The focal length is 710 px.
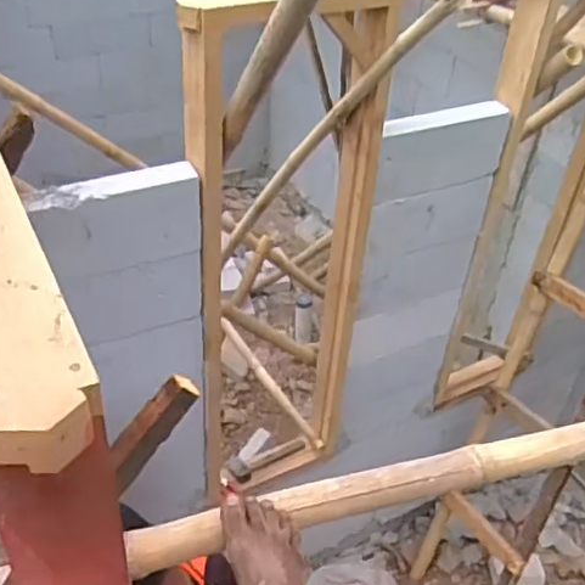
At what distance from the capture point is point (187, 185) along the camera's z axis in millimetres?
1524

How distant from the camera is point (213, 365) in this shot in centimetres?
187.6

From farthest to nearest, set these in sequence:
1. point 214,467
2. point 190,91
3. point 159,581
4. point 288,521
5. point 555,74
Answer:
1. point 214,467
2. point 555,74
3. point 190,91
4. point 159,581
5. point 288,521

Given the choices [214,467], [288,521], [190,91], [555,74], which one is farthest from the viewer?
[214,467]

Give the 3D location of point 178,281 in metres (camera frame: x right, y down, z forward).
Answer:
(-0.265, -0.025, 1.650)

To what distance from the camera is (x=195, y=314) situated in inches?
68.17

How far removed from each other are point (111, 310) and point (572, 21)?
1347 millimetres

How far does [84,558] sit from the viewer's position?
659 millimetres

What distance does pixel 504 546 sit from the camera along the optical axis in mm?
2392

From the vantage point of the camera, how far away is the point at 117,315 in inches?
63.63

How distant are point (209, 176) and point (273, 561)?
874mm

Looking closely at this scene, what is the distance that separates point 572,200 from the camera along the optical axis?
7.322ft

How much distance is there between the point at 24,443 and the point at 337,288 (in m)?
1.48

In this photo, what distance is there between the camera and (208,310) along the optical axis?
1742mm

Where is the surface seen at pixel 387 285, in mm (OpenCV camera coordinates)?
(269, -21, 2037)

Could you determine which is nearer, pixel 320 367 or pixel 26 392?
pixel 26 392

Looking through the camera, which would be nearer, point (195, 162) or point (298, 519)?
point (298, 519)

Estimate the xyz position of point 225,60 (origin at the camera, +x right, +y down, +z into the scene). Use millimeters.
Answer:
(-128, -444, 1363)

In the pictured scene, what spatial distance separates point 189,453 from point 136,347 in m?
0.45

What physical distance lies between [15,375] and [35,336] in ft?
0.15

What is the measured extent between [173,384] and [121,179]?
86.4 cm

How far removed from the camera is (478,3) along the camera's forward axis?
2.46 meters

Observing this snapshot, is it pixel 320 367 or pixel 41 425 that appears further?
pixel 320 367
